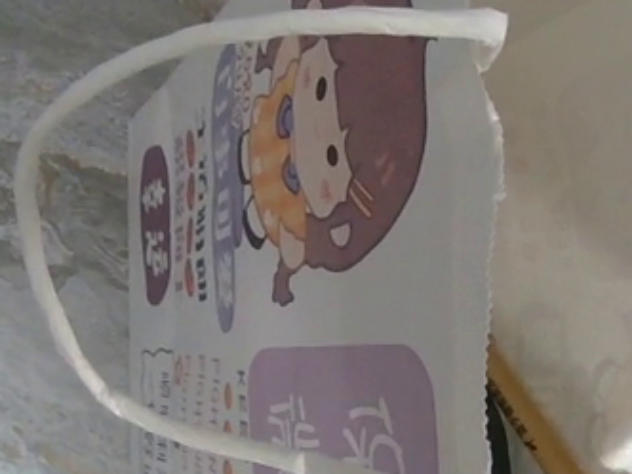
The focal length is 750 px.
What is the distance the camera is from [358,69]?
0.158 metres

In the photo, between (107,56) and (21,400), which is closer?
(21,400)

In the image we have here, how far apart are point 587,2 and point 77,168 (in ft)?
0.789

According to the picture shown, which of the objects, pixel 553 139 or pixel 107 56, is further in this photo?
pixel 107 56

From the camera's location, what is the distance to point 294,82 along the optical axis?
0.188m

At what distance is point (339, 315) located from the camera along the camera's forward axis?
167 millimetres

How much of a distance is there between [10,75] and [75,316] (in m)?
0.120

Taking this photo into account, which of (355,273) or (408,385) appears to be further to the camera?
(355,273)

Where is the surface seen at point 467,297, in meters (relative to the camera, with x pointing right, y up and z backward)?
(0.025, -0.010, -0.126)

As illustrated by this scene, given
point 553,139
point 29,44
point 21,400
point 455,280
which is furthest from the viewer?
point 29,44

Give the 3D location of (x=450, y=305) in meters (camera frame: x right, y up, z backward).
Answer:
(0.023, -0.012, -0.130)

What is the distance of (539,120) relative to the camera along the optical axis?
0.279 metres

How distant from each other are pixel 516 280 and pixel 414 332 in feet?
0.536

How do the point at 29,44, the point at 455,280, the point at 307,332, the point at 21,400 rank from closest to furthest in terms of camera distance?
the point at 455,280 < the point at 307,332 < the point at 21,400 < the point at 29,44

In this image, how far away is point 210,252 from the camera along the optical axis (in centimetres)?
25.2

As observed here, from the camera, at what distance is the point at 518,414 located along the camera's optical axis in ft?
0.912

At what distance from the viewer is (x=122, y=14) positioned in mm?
384

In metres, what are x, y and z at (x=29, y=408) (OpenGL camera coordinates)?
(-0.131, -0.078, -0.338)

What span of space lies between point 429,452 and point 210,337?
0.133 metres

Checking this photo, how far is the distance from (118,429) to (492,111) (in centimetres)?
28.5

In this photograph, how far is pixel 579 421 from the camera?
25.4cm

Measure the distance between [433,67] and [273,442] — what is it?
0.109 meters

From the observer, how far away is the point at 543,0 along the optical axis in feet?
0.813
